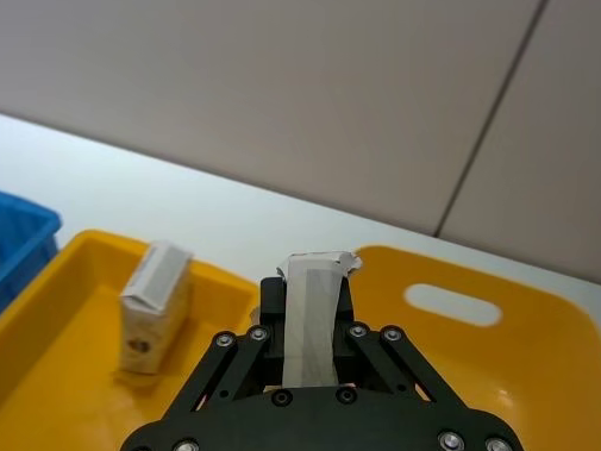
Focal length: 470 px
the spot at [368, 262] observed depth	39.6 cm
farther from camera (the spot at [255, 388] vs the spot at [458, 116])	the spot at [458, 116]
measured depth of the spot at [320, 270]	16.2 cm
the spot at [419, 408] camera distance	12.0 cm
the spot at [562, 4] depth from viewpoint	39.2 cm
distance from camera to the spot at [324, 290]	16.1 cm
